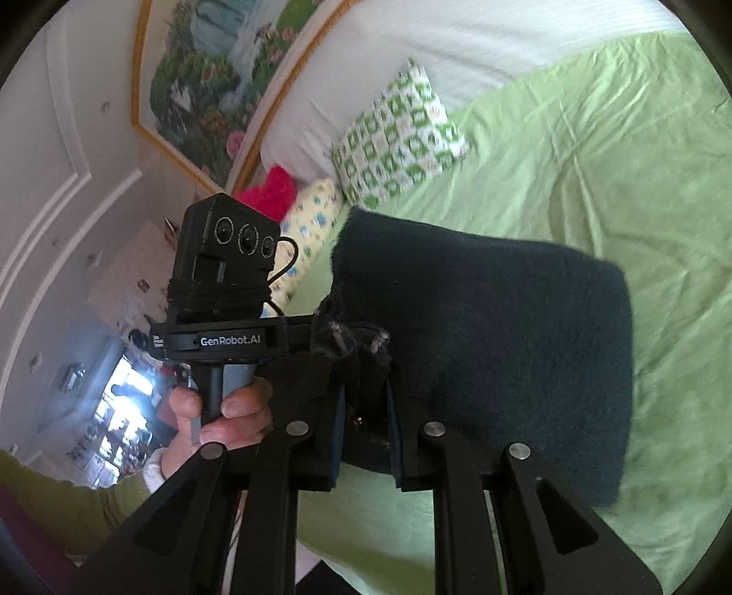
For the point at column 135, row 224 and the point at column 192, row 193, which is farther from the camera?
The point at column 135, row 224.
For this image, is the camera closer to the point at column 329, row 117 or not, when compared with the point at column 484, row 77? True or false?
False.
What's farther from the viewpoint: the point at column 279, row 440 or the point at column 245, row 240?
The point at column 245, row 240.
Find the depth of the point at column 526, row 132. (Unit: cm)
32.7 cm.
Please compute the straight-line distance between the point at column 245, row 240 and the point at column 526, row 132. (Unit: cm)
42.9 cm.
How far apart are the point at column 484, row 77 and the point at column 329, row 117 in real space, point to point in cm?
38.3 cm.
